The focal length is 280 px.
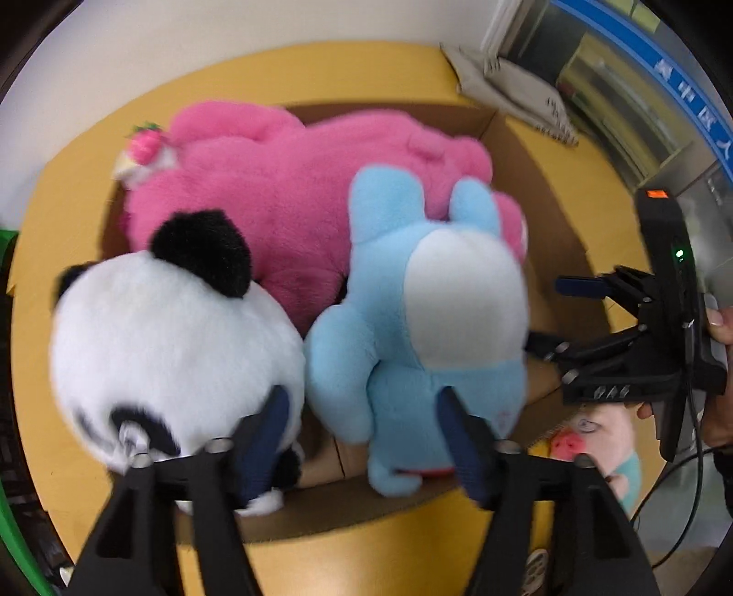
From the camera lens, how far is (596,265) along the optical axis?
337 mm

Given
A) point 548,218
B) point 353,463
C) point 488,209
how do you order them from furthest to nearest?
point 548,218, point 353,463, point 488,209

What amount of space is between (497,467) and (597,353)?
155 millimetres

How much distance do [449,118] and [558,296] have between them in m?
0.259

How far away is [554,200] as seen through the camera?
9.80 inches

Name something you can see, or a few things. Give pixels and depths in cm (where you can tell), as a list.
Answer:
- blue plush [421,330]
- pink snout [566,445]: 21.8 cm
- yellow table [348,68]
- panda plush [174,348]
- cardboard box [540,192]: 26.3 cm

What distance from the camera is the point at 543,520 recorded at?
8.82 inches

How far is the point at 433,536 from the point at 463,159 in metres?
0.398

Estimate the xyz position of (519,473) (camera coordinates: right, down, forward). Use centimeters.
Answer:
(4.6, 4.6, 6.3)

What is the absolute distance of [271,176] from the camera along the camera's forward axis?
0.577 feet

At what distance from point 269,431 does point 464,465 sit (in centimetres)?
7.2

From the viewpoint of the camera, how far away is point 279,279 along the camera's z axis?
0.666ft

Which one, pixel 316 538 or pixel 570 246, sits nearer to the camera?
pixel 316 538

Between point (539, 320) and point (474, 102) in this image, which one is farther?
point (474, 102)

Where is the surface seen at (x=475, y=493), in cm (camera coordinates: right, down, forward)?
(3.5, 5.4, 6.9)

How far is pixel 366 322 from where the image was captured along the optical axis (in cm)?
15.8

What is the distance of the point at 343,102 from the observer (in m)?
0.258

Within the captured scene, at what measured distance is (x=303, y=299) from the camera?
0.691ft
